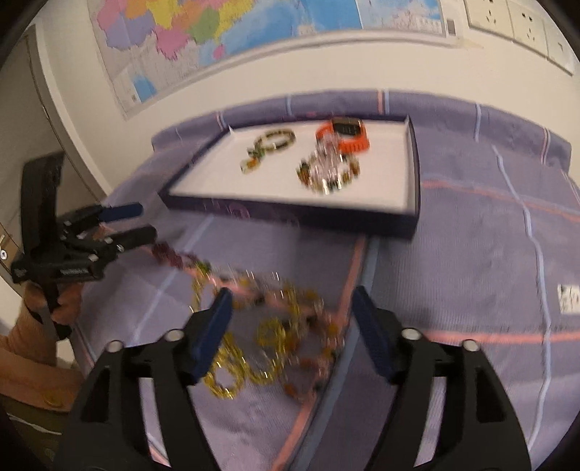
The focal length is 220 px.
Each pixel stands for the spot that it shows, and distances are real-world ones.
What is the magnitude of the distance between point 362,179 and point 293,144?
0.13m

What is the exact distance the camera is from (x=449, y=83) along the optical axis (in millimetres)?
227

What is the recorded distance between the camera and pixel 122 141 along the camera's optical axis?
0.69 m

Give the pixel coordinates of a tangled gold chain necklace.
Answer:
(268,326)

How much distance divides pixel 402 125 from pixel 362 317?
0.26m

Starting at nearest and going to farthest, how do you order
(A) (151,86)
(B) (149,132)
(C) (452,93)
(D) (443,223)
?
(D) (443,223)
(C) (452,93)
(A) (151,86)
(B) (149,132)

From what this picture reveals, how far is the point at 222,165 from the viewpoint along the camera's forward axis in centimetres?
31.5

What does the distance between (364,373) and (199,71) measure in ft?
1.90

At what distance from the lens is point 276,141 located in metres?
0.32

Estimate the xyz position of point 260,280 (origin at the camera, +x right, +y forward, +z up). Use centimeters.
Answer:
(-2.4, 16.8, -3.6)

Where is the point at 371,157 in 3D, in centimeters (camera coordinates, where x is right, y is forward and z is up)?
(9.3, 23.7, 8.9)

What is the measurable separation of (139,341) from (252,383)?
120mm

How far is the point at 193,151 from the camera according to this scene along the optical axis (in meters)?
0.40

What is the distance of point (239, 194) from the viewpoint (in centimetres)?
25.2

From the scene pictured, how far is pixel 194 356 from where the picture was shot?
0.07 m

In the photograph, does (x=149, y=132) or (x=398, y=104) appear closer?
(x=398, y=104)

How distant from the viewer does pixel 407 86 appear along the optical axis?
0.886 feet

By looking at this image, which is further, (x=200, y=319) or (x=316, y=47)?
(x=316, y=47)
